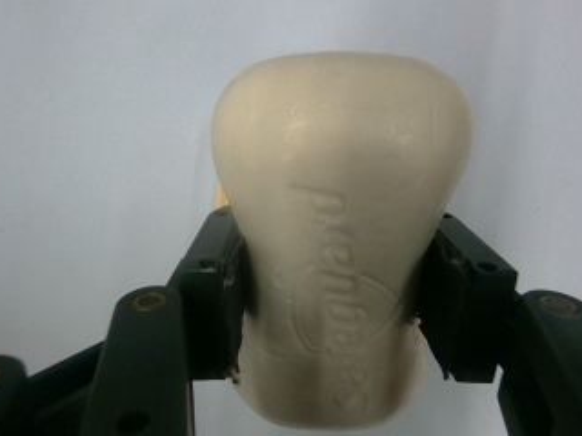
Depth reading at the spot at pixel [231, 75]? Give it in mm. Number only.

185

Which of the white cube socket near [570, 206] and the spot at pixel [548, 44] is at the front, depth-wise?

No white cube socket visible

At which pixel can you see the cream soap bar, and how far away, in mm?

[341, 238], 77 mm

